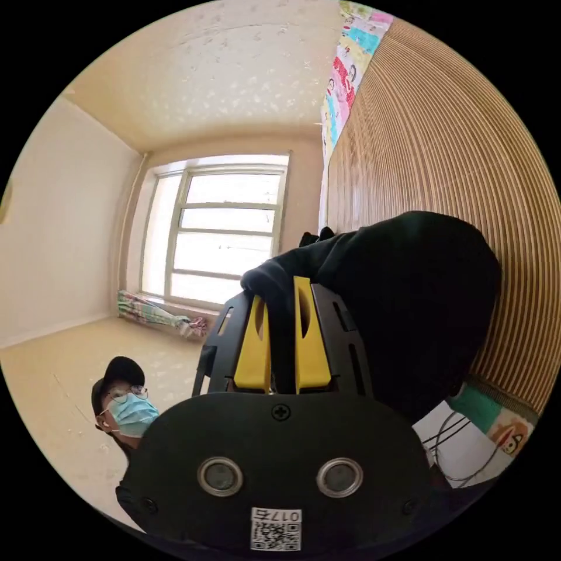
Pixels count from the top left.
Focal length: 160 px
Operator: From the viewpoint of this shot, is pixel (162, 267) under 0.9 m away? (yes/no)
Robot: no
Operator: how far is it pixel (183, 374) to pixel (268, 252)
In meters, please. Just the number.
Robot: 1.51
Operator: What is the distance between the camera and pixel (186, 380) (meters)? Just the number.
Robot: 1.11
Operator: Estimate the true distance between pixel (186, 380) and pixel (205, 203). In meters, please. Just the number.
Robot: 1.98
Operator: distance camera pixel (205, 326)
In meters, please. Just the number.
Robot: 1.75
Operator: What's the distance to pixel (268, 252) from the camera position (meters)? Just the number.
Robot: 1.82
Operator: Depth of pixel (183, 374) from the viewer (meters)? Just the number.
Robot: 1.16
